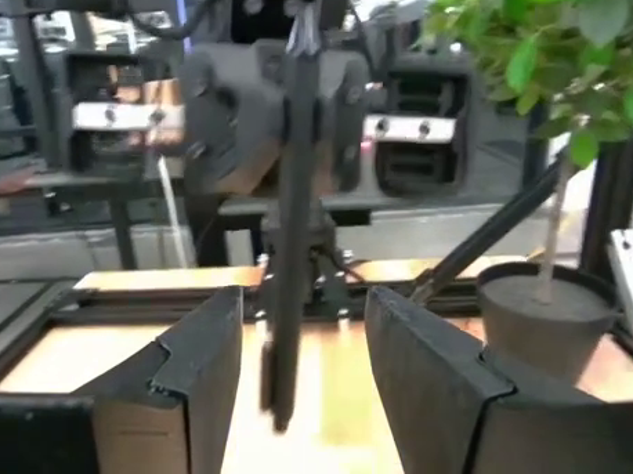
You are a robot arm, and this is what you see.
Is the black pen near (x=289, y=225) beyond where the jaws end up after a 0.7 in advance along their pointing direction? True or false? True
